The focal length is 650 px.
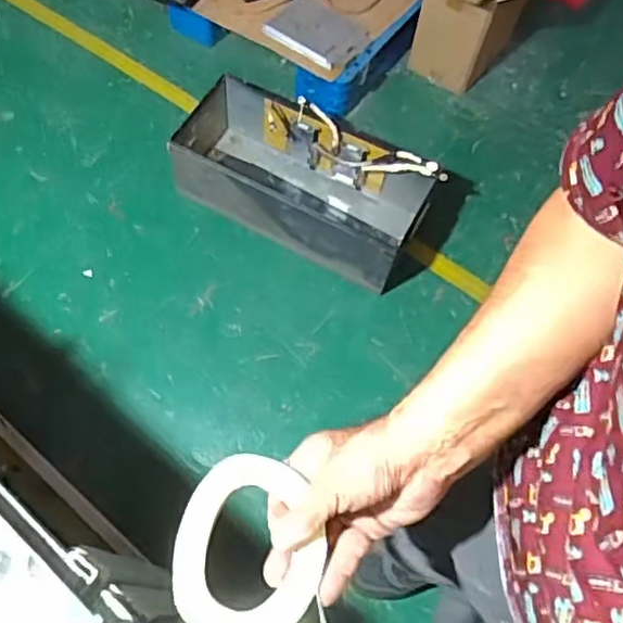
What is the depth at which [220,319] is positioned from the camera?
1482 mm

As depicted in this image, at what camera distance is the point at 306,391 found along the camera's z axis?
1.436 meters

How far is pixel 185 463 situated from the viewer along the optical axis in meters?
1.337

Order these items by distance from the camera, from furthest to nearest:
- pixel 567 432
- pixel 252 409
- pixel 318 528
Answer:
pixel 252 409 → pixel 318 528 → pixel 567 432

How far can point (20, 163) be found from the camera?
5.081 feet

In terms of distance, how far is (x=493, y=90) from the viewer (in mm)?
1839

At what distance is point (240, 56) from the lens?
5.443ft

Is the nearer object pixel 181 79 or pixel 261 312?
pixel 261 312

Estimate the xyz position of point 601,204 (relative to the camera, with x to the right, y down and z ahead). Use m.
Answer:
(0.151, -0.058, 0.360)

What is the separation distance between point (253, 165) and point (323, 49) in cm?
35.2

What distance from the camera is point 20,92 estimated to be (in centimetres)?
164.0

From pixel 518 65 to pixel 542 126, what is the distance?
0.204 m

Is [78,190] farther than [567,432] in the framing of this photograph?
Yes

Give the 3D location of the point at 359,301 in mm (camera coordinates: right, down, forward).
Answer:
(108, -29, 1545)

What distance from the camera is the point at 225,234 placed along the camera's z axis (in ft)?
5.085

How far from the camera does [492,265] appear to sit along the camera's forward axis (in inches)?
63.48

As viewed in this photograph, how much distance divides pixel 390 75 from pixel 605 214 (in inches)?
62.63

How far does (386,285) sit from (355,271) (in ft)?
0.356

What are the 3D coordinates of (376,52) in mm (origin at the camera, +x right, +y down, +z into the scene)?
(171, -687, 1682)

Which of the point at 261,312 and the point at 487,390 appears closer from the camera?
the point at 487,390

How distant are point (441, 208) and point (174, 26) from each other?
877 mm

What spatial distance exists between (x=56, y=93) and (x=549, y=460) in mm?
1635

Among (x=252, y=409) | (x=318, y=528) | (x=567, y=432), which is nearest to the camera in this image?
(x=567, y=432)
